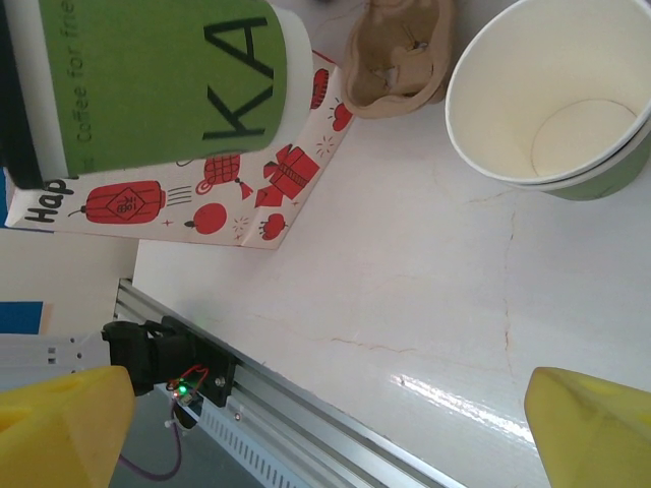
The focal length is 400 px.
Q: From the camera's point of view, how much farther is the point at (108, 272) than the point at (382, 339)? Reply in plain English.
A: 16.1 in farther.
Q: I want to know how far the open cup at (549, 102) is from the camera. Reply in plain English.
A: That's 9.9 in.
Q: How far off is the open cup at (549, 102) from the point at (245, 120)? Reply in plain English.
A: 8.2 in or so.
